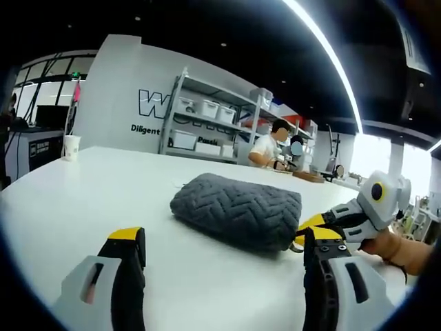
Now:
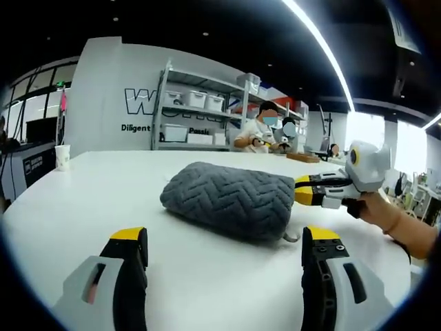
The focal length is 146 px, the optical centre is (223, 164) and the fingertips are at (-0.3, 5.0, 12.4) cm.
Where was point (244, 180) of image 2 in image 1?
[256, 192]
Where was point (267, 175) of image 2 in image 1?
[276, 190]
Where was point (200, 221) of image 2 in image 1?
[209, 229]
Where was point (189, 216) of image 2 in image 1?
[198, 223]
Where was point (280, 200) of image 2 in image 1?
[289, 212]
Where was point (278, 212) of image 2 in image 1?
[288, 222]
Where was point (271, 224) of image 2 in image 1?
[281, 233]
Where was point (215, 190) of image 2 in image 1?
[227, 200]
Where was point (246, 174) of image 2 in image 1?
[256, 187]
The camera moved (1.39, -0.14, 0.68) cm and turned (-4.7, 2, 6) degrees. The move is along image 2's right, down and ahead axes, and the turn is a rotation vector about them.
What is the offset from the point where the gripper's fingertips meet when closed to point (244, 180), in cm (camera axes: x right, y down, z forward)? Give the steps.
In image 1: (256, 192)
Lens distortion: small
Corrected for the turn = (256, 192) rotated by (4.7, -2, -6) degrees = (252, 176)
Shift in x = 252 - 244 = 8 px, too small to triangulate
Estimated depth ≈ 19.5 cm
Right of the camera = (x - centre x) * depth / focal length = (244 - 223) * 19.5 / 146 = 2.8 cm
Down from the camera = (y - centre y) * depth / focal length = (180 - 164) * 19.5 / 146 = 2.1 cm
Offset = (right, down, depth) - fingertips = (2.8, 2.1, 19.5) - (-0.3, 5.0, 12.4) = (3.1, -2.9, 7.1) cm
If I closed now, would that point be between the fingertips? no
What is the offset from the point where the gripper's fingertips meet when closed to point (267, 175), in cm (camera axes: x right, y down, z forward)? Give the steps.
In image 1: (276, 190)
Lens distortion: small
Corrected for the turn = (276, 190) rotated by (4.7, -2, -6) degrees = (272, 172)
Shift in x = 272 - 267 = 5 px, too small to triangulate
Estimated depth ≈ 19.9 cm
Right of the camera ≈ 6.3 cm
Down from the camera ≈ 1.5 cm
Offset = (right, down, depth) - fingertips = (6.3, 1.5, 19.9) - (-0.3, 5.0, 12.4) = (6.6, -3.5, 7.5) cm
If I closed now, would that point be between the fingertips? no
